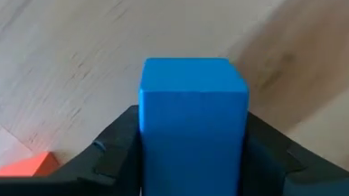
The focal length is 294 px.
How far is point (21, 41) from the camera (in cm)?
11.7
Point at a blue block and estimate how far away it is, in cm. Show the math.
Pixel: (192, 126)
Edge pixels: (142, 144), (242, 144)
Size in pixels = 242 − 142 = 100 px
True size ≈ 2.8 cm
Depth = focal length × true size ÷ size in pixels = 294 × 2.8 ÷ 100 = 8.2 cm
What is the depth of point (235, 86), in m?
0.079
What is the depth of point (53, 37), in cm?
11.6
